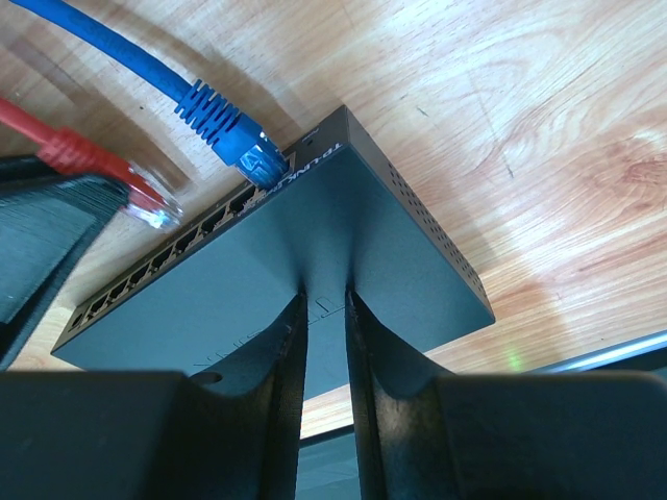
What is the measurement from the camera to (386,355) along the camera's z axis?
88 mm

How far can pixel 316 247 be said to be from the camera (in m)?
0.128

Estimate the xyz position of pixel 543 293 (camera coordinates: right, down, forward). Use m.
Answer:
(0.099, 0.021, 0.184)

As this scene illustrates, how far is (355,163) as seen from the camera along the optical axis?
0.356 feet

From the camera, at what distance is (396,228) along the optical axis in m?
0.124

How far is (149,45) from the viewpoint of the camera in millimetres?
110

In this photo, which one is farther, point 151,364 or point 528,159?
point 151,364

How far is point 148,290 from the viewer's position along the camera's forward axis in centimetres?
14.0

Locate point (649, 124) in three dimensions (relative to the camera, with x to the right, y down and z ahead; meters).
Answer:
(0.103, -0.040, 0.128)

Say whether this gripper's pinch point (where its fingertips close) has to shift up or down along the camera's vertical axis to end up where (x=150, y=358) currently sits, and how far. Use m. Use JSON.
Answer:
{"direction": "down", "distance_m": 0.026}

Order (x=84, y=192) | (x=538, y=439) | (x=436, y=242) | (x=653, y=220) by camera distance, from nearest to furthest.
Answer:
(x=538, y=439)
(x=84, y=192)
(x=436, y=242)
(x=653, y=220)

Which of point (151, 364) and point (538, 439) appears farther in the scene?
point (151, 364)

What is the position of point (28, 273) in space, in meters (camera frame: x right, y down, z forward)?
(-0.088, 0.007, 0.117)

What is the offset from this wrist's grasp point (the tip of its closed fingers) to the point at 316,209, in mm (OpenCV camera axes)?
(-3, -31, -31)

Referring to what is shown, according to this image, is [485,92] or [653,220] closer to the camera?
[485,92]

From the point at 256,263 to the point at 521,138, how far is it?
0.096 m

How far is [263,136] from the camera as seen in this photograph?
11.9cm

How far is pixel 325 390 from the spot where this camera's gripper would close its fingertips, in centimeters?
5.8

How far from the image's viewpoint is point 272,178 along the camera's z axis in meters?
0.118

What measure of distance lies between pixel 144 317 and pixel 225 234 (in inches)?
2.13

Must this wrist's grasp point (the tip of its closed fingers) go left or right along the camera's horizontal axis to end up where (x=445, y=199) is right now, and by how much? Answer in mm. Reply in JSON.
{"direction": "right", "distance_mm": 44}

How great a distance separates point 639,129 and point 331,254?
108 millimetres

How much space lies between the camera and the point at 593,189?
0.145 m

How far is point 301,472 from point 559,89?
0.316 metres

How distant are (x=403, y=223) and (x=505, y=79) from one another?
52mm

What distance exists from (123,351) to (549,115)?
180 mm

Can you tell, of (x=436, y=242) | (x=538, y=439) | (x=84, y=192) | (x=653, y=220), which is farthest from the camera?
(x=653, y=220)
